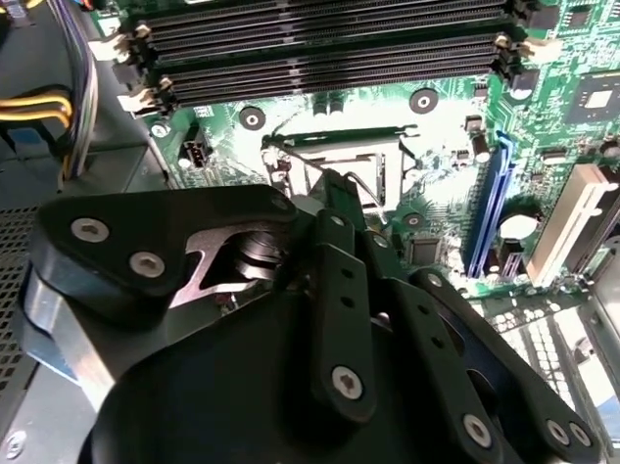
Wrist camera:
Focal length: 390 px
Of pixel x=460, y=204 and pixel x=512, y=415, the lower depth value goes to pixel x=512, y=415.
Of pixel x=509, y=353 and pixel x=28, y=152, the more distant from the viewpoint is pixel x=28, y=152.
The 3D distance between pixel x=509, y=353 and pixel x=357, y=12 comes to 12 cm.
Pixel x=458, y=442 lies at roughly 6 cm from the camera.
